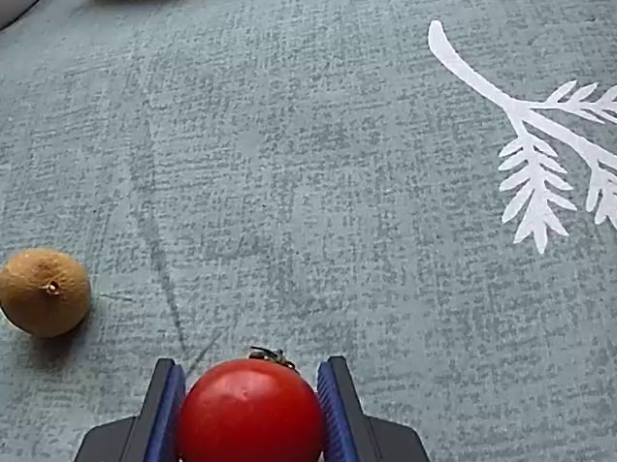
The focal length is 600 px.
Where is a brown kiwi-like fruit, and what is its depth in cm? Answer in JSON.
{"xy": [44, 292], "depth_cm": 16.2}
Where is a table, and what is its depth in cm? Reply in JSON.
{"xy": [451, 167], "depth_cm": 16.9}
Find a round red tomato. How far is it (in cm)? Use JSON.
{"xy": [249, 430], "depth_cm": 10.4}
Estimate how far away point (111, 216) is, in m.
0.202
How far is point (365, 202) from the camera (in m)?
0.171
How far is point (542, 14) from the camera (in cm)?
20.0
